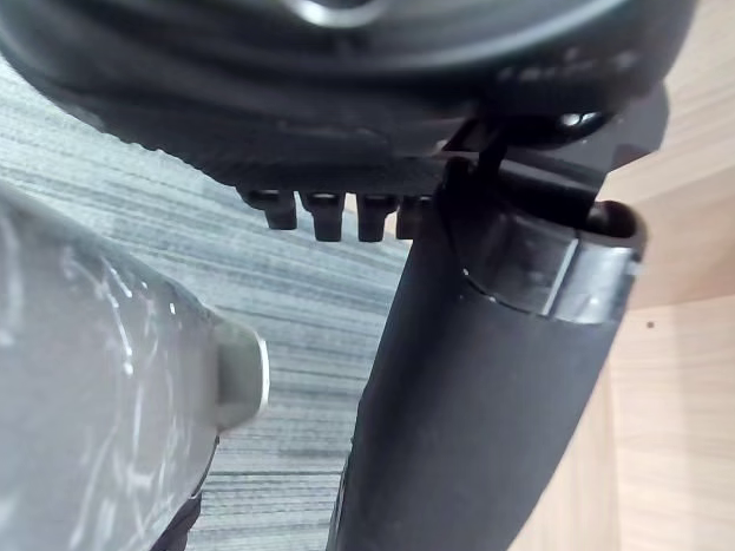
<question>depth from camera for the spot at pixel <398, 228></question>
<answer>13.5 cm</answer>
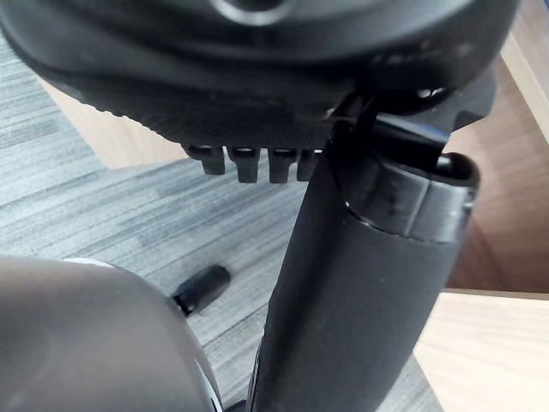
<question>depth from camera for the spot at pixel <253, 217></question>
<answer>62.6 cm</answer>
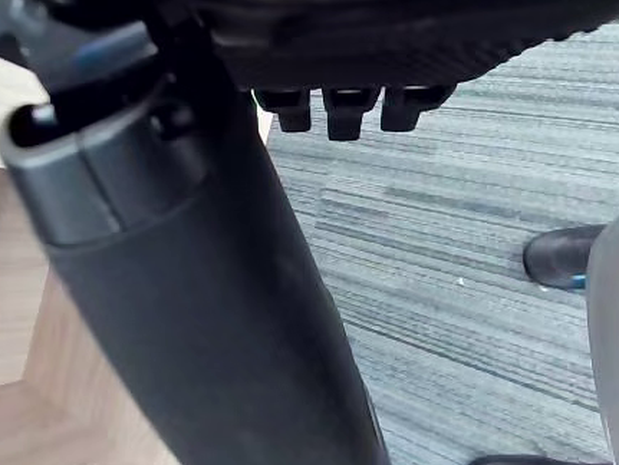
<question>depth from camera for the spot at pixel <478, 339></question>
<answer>57.9 cm</answer>
